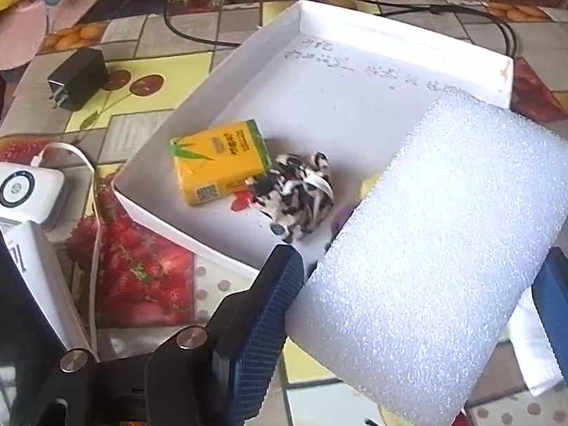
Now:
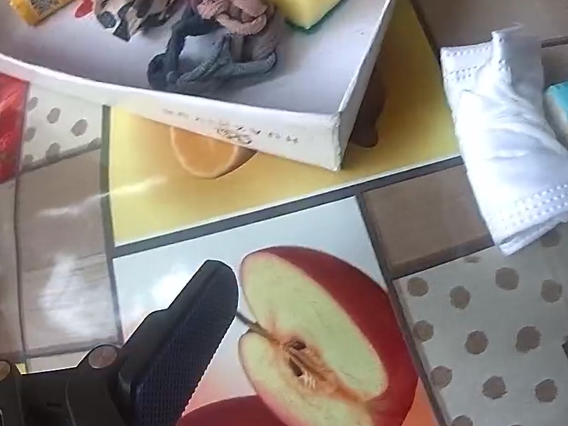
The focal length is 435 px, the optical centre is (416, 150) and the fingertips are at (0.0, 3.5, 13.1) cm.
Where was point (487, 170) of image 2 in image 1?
[526, 350]
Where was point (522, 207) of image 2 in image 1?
[544, 370]
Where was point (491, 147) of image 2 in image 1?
[529, 337]
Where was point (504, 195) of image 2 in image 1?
[535, 363]
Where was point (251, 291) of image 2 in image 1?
[385, 413]
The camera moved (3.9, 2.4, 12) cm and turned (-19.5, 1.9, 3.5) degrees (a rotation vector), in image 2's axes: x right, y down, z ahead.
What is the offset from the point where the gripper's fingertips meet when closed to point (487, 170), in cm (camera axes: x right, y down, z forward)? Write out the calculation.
Same point in image 1: (526, 350)
Lens distortion: too large to triangulate
Depth ≈ 14.4 cm
Right of the camera = (x - centre x) · depth / focal length = (487 - 416) · 14.4 / 435 = 2.4 cm
Down from the camera = (y - centre y) · depth / focal length = (170 - 150) · 14.4 / 435 = 0.7 cm
Offset = (right, down, depth) - fingertips = (2.4, 0.7, 14.4) - (0.0, 3.5, 13.1) = (2.4, -2.8, 1.3) cm
Between the fingers? no
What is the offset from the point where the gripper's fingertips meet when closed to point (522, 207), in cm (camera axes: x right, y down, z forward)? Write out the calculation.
Same point in image 1: (544, 370)
Lens distortion: too large to triangulate
Depth ≈ 13.8 cm
Right of the camera = (x - centre x) · depth / focal length = (522 - 416) · 13.8 / 435 = 3.4 cm
Down from the camera = (y - centre y) · depth / focal length = (207 - 150) · 13.8 / 435 = 1.8 cm
Offset = (right, down, depth) - fingertips = (3.4, 1.8, 13.8) - (0.0, 3.5, 13.1) = (3.4, -1.7, 0.7) cm
Between the fingers? maybe
